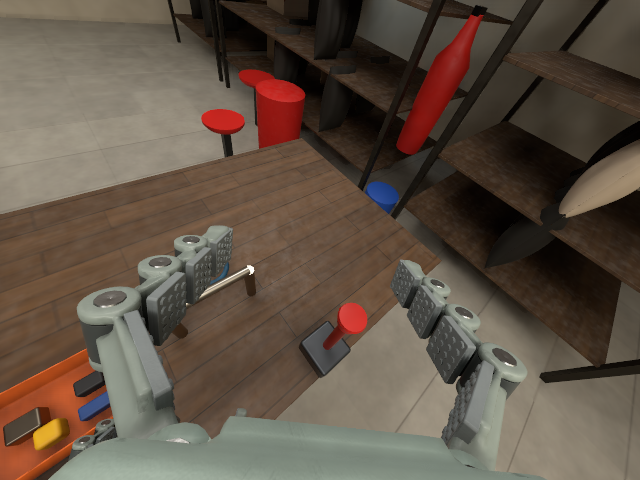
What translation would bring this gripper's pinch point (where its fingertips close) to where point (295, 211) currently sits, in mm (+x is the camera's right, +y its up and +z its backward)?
(-98, 130, -781)

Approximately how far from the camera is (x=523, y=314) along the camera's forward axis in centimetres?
179.3

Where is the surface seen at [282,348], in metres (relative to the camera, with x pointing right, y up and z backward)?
(-0.102, -0.296, -0.620)

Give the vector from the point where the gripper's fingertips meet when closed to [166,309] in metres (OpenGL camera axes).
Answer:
(-0.053, -0.011, 0.067)

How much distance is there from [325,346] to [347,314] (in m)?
0.204

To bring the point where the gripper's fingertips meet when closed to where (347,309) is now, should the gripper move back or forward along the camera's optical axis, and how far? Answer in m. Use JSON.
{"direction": "forward", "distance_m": 0.262}

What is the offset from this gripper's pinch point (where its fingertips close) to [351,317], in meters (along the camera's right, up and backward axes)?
(0.058, -0.123, -0.254)

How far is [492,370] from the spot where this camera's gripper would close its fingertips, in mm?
99

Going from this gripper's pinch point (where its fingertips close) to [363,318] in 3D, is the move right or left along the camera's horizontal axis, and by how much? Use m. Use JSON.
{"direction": "right", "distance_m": 0.080}

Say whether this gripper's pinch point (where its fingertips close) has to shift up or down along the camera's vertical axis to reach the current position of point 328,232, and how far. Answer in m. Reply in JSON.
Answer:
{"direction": "up", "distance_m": 0.043}

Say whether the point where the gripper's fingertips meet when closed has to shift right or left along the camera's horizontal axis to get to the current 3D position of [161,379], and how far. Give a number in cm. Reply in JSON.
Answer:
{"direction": "left", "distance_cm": 3.5}

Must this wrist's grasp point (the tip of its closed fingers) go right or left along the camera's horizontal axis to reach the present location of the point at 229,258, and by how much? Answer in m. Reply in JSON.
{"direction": "left", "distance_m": 0.055}

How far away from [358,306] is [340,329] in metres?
0.054

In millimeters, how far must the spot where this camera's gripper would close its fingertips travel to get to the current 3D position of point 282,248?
676

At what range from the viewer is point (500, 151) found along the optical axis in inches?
63.30

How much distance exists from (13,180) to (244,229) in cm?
216.5

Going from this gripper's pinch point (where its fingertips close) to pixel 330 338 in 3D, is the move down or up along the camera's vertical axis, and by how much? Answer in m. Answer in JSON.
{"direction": "down", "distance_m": 0.207}

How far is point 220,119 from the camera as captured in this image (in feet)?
5.862

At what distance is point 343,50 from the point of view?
7.254 ft

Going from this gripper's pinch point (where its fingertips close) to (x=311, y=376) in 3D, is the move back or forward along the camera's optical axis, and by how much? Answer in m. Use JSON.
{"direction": "forward", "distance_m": 0.445}
